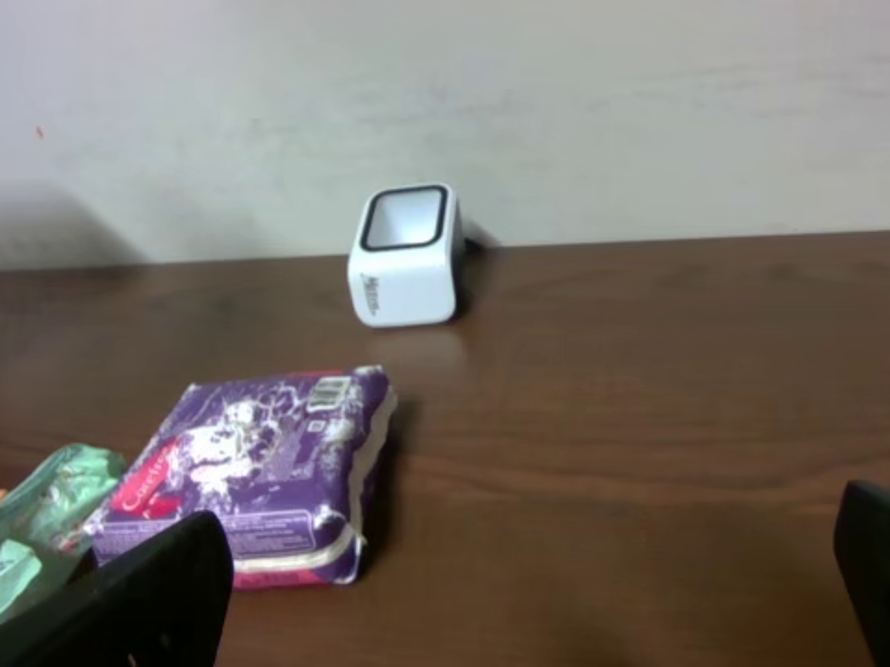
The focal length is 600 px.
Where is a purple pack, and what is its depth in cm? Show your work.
Pixel: (258, 454)
Edges: (119, 486), (371, 474)
Span in pixels = √((371 − 119)² + (486 − 474)²) = 252 px
True span ≈ 12.3 cm
Depth = focal length × true span / span in pixels = 600 × 12.3 / 252 = 29.3 cm
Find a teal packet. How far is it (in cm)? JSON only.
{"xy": [15, 562], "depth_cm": 28.9}
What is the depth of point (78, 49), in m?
0.612
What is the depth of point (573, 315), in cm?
49.7
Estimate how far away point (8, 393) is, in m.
0.508
